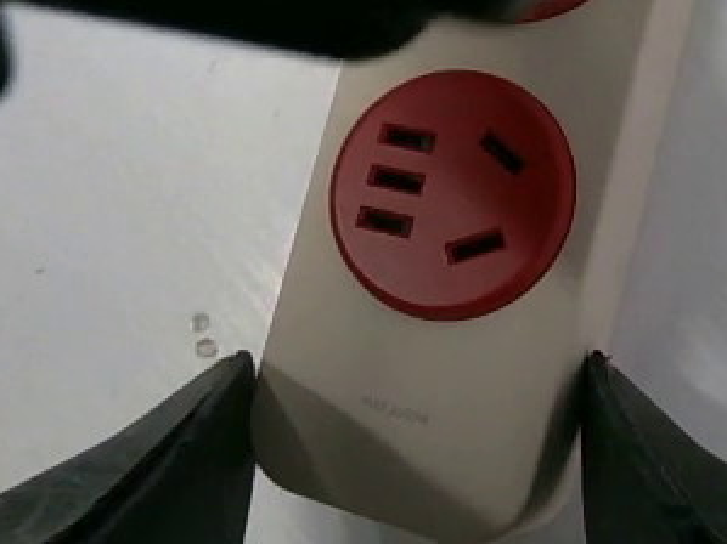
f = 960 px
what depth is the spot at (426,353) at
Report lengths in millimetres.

Approximately 137 millimetres.

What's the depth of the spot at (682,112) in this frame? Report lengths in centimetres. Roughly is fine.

I'd estimate 15 centimetres.

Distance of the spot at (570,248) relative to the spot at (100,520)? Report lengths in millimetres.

About 73 millimetres, straight-line.

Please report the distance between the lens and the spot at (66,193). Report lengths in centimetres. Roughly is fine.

Estimated at 20 centimetres.

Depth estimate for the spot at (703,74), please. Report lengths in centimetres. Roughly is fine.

That's 15 centimetres.

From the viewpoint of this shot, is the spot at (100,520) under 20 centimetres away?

Yes.

